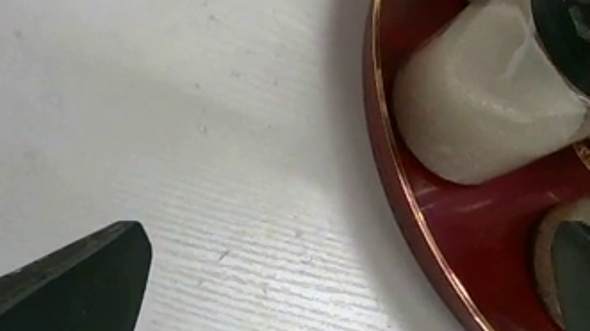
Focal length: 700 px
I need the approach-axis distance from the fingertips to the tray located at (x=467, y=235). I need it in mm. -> about 75 mm
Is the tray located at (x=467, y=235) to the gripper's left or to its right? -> right
